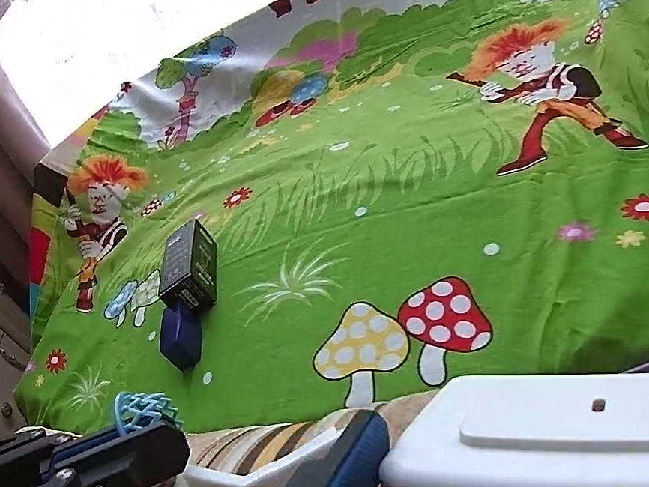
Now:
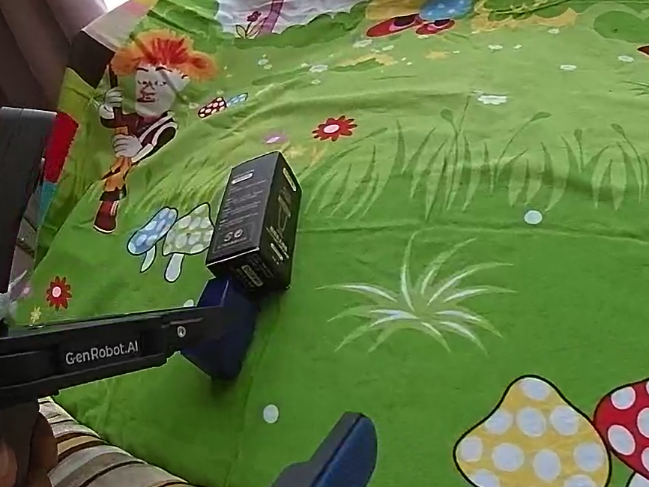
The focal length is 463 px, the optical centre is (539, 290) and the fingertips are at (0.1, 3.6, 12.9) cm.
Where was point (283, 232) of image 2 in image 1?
[206, 267]
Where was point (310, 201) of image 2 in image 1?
[224, 247]
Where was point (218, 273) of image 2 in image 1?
[168, 302]
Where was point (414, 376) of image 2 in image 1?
[289, 326]
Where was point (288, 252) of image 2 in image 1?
[212, 280]
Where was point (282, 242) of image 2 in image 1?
[207, 273]
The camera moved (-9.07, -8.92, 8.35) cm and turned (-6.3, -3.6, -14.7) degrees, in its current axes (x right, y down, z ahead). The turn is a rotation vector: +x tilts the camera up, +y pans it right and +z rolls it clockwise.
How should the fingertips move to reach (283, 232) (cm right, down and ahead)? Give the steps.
Same point in image 1: (206, 267)
Lens distortion: too large to triangulate
Estimated depth ≈ 24.3 cm
Right of the camera ≈ -15.2 cm
Down from the camera ≈ -3.4 cm
Offset = (right, down, depth) - fingertips = (-15.2, -3.4, 24.3) - (0.1, 3.6, 12.9) = (-15.3, -7.0, 11.4) cm
Between the fingers? no
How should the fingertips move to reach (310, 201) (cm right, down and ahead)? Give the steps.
Same point in image 1: (224, 247)
Lens distortion: too large to triangulate
Estimated depth ≈ 27.7 cm
Right of the camera ≈ -15.2 cm
Down from the camera ≈ -5.9 cm
Offset = (right, down, depth) - fingertips = (-15.2, -5.9, 27.7) - (0.1, 3.6, 12.9) = (-15.3, -9.5, 14.8) cm
Between the fingers? no
